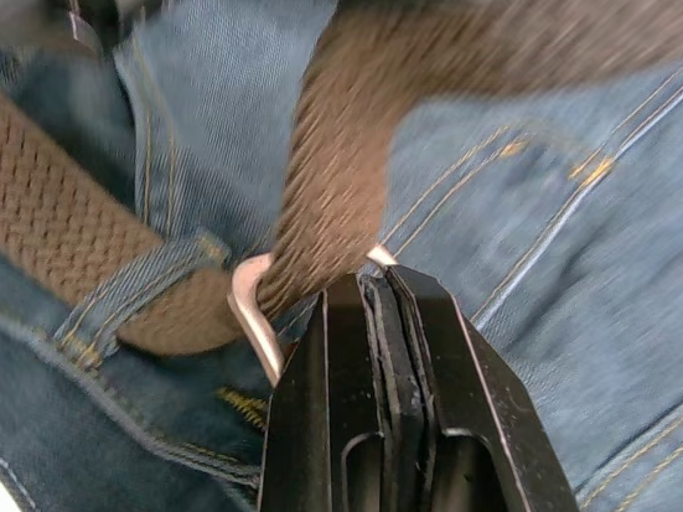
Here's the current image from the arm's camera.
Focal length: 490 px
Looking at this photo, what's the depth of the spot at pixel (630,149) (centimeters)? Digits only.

20.8

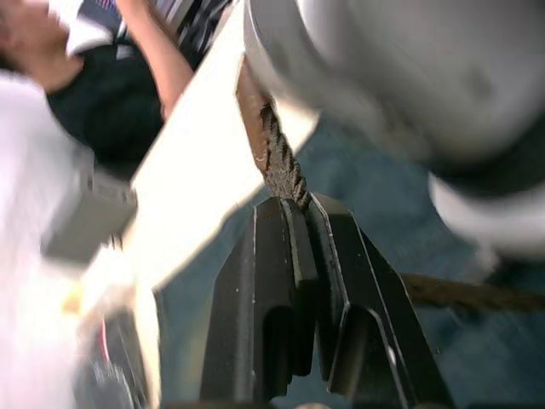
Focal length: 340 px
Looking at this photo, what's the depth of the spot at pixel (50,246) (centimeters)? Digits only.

67.4

